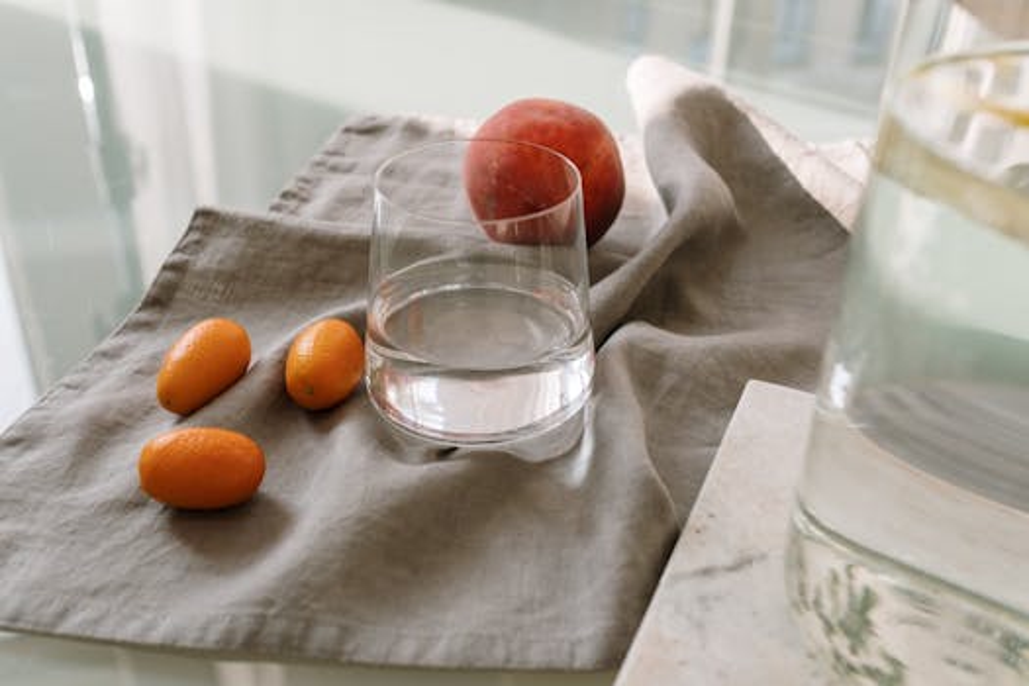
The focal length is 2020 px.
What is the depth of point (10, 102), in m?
0.984
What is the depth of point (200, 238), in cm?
83.1
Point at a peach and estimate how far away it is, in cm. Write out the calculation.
Location: (534, 169)
Edge pixels: (467, 163), (624, 175)
Size in pixels = √((624 - 467)² + (175 - 163)²) = 157 px
True size ≈ 6.5 cm
Distance = focal length · true size / size in pixels = 2020 · 6.5 / 157 = 83.6 cm
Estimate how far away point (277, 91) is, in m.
1.035
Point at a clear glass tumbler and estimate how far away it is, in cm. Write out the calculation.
Location: (477, 293)
Edge pixels: (477, 140), (481, 445)
Size in pixels = √((481 - 477)² + (445 - 140)²) = 305 px
True size ≈ 11.2 cm
Distance = focal length · true size / size in pixels = 2020 · 11.2 / 305 = 74.2 cm
